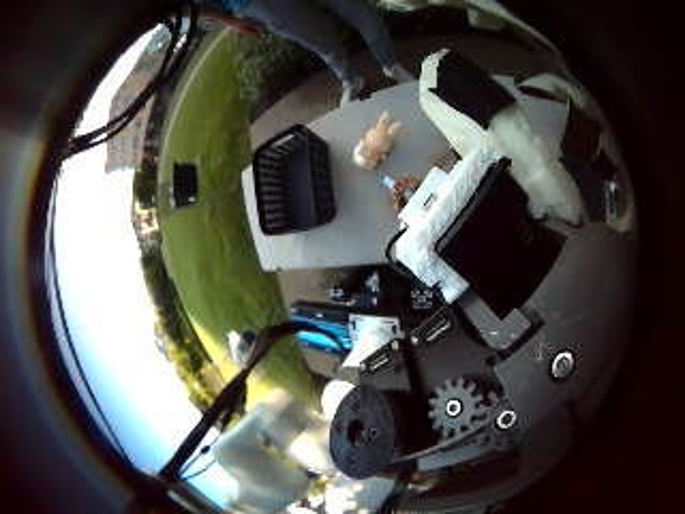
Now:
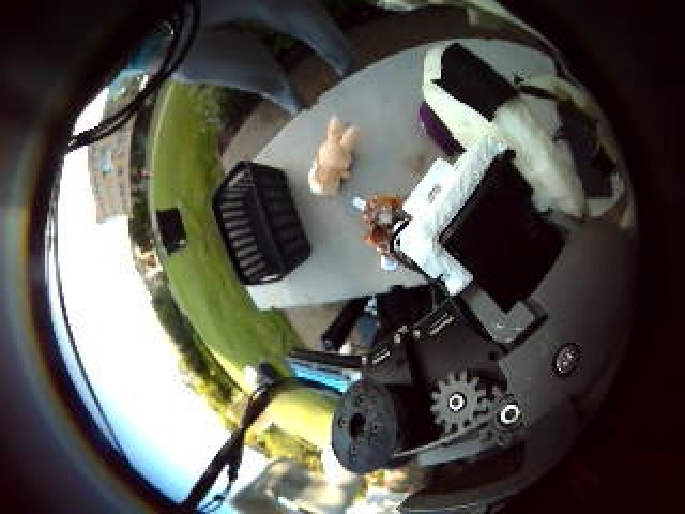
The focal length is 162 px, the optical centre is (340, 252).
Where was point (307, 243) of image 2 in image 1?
[333, 207]
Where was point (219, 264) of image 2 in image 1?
[223, 229]
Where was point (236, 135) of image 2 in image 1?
[270, 109]
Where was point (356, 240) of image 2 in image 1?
[381, 209]
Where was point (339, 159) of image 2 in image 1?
[383, 144]
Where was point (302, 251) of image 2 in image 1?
[327, 214]
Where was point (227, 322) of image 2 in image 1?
[216, 289]
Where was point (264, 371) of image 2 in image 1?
[246, 339]
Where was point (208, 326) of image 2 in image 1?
[196, 290]
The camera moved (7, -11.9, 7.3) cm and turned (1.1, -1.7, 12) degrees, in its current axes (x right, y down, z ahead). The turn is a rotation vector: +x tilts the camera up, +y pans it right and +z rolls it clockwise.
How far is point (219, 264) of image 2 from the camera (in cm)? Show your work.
Same point in image 1: (223, 229)
Lens distortion: too large to triangulate
Depth ≈ 209.9 cm
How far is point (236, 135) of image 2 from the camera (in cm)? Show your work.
Same point in image 1: (270, 109)
Lens distortion: too large to triangulate
Depth ≈ 120.3 cm
